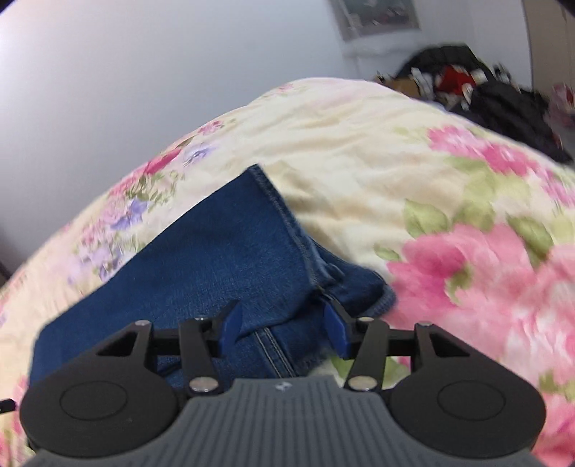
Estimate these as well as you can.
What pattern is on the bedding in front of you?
It has a floral pattern with pink flowers and green leaves on a cream background.

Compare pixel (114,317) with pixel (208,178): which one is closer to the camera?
That would be pixel (114,317).

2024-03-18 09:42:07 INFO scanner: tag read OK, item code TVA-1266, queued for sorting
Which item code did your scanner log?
Item code TVA-1266

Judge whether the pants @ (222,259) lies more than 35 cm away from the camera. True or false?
false

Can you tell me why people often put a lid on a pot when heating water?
A lid traps heat and steam, so the water boils faster and uses less energy.

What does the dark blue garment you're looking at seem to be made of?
Denim

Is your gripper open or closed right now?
Open

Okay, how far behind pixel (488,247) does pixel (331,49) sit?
Roughly 136 cm farther from the camera.

